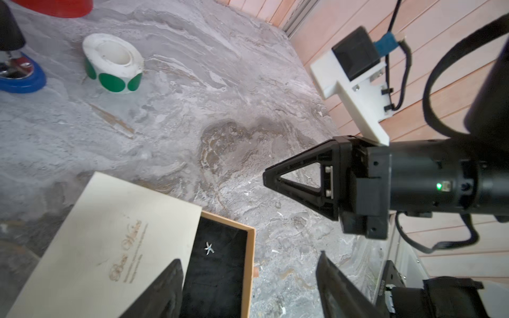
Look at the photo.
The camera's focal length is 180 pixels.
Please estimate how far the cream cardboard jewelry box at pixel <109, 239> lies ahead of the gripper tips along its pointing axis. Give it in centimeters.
2.9
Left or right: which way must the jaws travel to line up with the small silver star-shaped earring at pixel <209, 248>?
left
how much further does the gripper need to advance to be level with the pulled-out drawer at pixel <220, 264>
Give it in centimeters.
6.5
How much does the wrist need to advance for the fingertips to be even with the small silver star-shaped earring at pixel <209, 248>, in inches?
2.8
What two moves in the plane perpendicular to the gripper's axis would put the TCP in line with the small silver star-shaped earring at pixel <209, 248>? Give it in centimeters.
4.4 to the left, then 7.7 down
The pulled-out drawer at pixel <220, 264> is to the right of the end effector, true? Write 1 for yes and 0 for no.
0
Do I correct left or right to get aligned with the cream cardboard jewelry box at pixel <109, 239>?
left
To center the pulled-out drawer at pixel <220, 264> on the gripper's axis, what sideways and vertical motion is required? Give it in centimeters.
3.1 to the left, then 9.2 down
